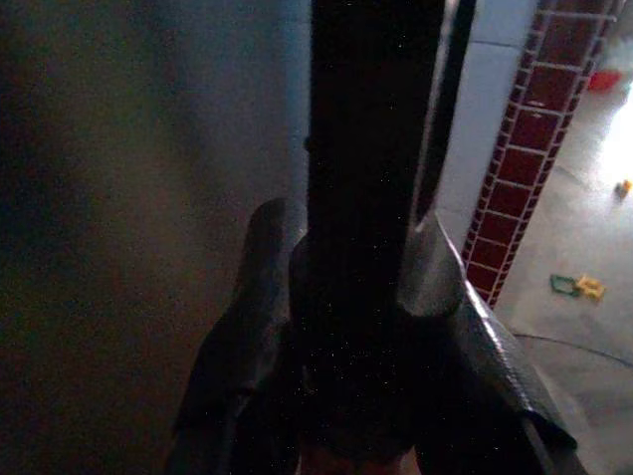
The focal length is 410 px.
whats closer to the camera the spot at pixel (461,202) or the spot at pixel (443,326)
the spot at pixel (443,326)
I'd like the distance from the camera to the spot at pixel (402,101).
2.4 inches
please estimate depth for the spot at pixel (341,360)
2.5 inches
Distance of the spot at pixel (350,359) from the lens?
2.4 inches
